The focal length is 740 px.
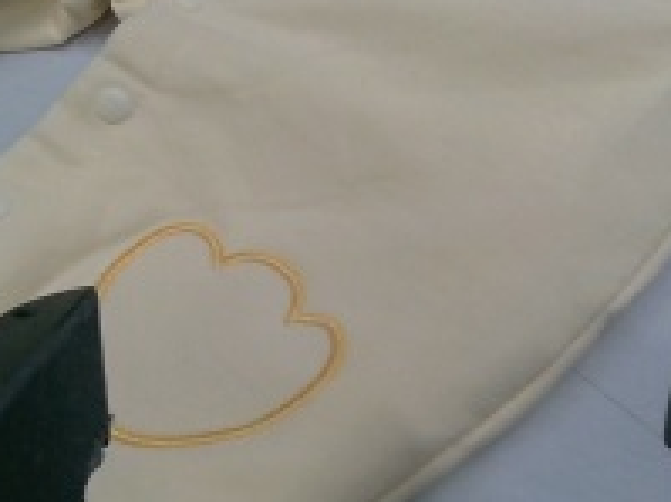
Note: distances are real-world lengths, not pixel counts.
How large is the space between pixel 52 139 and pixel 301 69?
2.74 inches

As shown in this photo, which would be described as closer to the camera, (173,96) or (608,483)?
(608,483)

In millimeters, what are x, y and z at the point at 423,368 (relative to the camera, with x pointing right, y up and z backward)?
(20, -27, -164)

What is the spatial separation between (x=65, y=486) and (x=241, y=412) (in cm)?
7.5

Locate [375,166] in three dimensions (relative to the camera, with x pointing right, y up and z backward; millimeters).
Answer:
(11, 23, -201)

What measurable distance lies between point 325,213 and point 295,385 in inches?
2.07

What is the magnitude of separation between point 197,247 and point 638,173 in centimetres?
11.3

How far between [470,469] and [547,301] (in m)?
0.043

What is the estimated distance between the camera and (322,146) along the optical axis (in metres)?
0.201

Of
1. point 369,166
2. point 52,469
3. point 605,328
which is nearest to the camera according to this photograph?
point 52,469

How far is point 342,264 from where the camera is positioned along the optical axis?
18.5 cm

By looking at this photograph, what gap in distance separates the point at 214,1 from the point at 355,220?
0.078 meters

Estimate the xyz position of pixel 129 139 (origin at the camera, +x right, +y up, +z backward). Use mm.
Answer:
(-54, 29, -191)

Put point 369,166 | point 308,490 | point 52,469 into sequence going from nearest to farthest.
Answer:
point 52,469, point 308,490, point 369,166

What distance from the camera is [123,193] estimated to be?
0.186 meters

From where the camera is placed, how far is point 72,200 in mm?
181

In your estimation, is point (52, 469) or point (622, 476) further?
point (622, 476)

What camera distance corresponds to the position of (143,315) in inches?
6.77

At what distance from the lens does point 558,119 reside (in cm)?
20.1

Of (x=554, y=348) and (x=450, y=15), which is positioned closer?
(x=554, y=348)

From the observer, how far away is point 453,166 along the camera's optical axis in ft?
0.647

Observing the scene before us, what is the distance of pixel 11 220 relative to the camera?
0.174 meters

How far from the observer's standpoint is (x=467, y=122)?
20.3 centimetres
